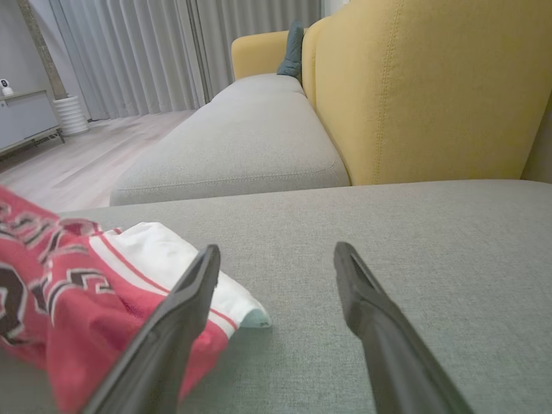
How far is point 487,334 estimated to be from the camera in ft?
0.62

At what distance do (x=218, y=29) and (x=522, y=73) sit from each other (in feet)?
11.54

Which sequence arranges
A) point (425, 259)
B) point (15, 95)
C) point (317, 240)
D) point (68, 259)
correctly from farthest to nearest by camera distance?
point (15, 95) → point (317, 240) → point (425, 259) → point (68, 259)

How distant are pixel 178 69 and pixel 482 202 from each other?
3.76 metres

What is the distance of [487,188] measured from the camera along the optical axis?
0.40 m

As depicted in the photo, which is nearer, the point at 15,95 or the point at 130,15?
the point at 15,95

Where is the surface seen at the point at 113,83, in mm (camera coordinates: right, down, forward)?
(-1997, -1514, 3538)

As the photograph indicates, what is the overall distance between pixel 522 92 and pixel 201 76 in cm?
353.4

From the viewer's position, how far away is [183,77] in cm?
350.5

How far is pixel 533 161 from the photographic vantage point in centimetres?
51.9

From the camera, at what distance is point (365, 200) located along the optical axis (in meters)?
0.38

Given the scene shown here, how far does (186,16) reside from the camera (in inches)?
125.95

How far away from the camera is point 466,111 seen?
477 millimetres

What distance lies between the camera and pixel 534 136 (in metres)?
0.51

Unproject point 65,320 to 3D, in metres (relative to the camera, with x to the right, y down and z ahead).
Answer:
(-0.108, 0.058, 0.136)

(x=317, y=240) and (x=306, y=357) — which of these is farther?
(x=317, y=240)

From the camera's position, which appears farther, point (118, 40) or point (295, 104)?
point (118, 40)

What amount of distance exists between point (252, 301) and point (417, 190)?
1.053ft

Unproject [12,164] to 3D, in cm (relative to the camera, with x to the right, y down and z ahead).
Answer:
(-216.6, -35.6, 227.0)

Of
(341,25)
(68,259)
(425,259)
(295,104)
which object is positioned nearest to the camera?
(68,259)

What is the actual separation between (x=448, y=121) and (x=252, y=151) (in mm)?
395

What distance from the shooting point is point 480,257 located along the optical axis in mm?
258

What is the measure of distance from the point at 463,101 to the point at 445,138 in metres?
0.06
